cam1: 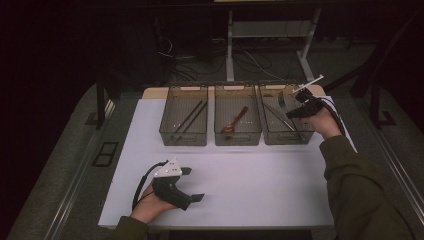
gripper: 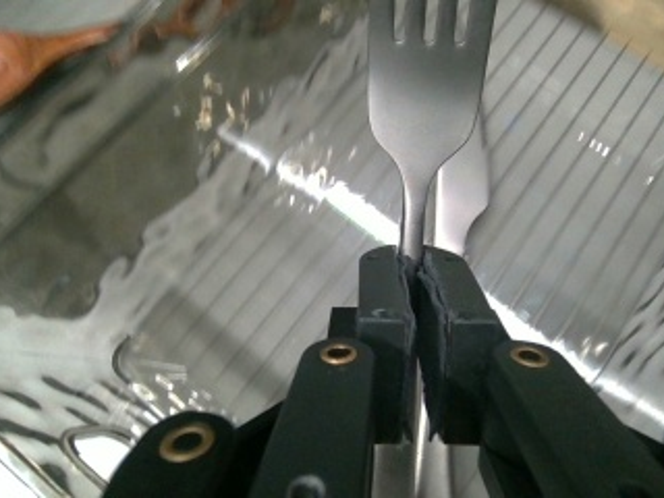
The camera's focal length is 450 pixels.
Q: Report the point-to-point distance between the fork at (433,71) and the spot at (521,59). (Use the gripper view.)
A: 13.3 centimeters
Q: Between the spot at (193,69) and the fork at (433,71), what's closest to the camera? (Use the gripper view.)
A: the fork at (433,71)
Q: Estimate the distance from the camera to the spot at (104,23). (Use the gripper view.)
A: 21.6 centimeters
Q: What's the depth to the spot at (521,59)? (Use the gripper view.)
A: 19.8 centimeters
